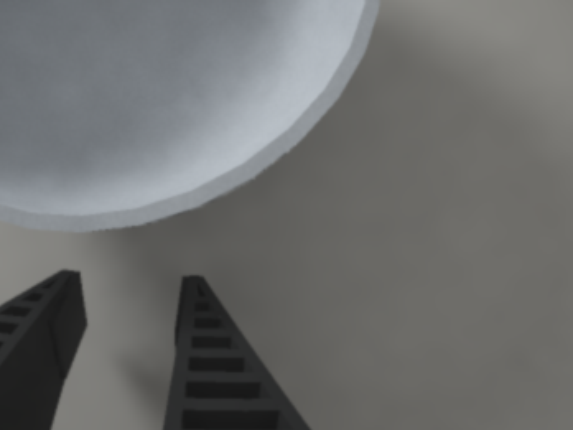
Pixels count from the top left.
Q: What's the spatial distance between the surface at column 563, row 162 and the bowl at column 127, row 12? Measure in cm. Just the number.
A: 14.6
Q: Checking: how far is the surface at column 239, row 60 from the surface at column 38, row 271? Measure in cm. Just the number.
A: 8.4
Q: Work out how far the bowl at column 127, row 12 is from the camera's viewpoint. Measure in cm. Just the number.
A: 13.0
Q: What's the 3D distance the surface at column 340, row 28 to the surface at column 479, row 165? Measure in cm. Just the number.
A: 6.3
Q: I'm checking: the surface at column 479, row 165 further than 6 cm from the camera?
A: Yes.
